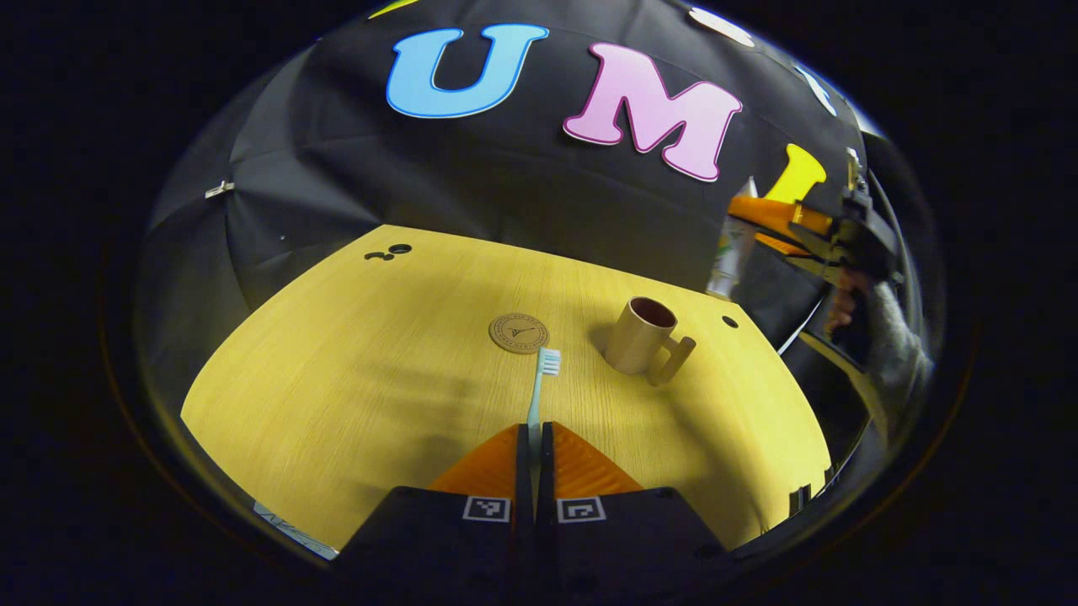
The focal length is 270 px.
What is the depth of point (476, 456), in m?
0.100
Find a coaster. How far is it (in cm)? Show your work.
Location: (519, 333)
Edges: (488, 331), (549, 335)
Span in pixels = sqrt((549 - 488)^2 + (335 - 331)^2) = 61 px
Actual span ≈ 9.4 cm
Depth = focal length * actual span / span in pixels = 270 * 9.4 / 61 = 41.6 cm
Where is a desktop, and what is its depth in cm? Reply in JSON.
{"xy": [338, 379], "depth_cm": 25.8}
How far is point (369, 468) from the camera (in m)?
0.184
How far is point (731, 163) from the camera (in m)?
0.405
